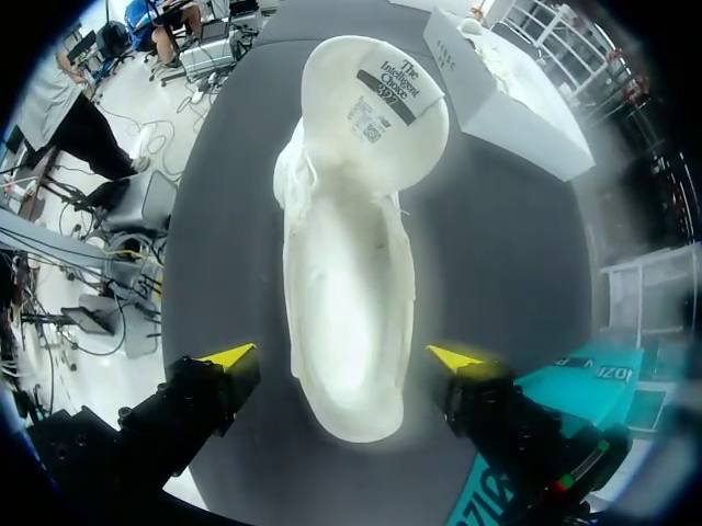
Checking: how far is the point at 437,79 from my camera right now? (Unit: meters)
0.29 m
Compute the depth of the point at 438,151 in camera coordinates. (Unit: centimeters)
9 cm
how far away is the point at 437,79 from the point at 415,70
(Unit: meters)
0.36 m
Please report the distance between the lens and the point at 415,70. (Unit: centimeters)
7 cm
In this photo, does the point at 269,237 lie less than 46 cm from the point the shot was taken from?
yes
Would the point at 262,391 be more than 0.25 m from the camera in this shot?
no
